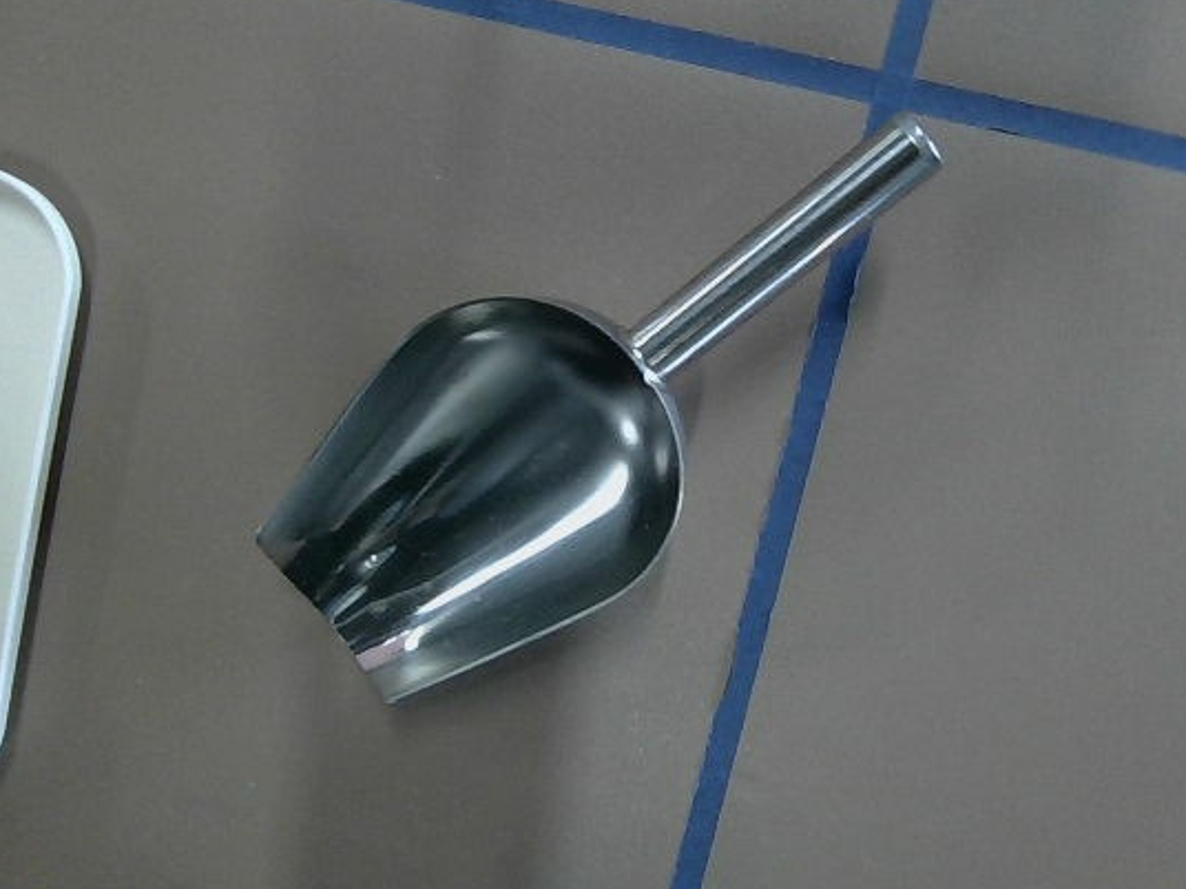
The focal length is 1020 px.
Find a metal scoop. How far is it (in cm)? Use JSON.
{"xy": [490, 494], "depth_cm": 30.8}
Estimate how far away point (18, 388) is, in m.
0.343
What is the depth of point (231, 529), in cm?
34.6
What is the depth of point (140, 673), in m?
0.354
